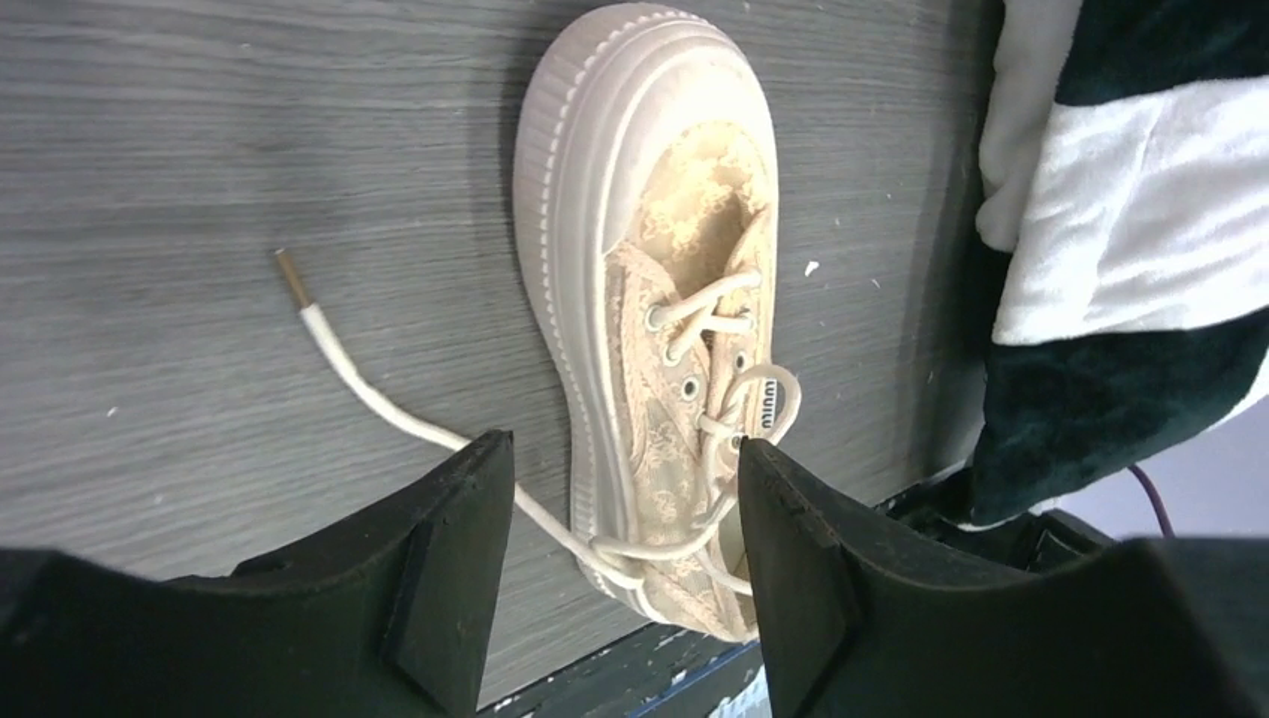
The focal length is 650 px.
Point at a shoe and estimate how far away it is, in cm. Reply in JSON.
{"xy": [645, 141], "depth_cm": 18.5}
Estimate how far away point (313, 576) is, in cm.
6.5
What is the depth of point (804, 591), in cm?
9.0
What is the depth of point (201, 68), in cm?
15.9
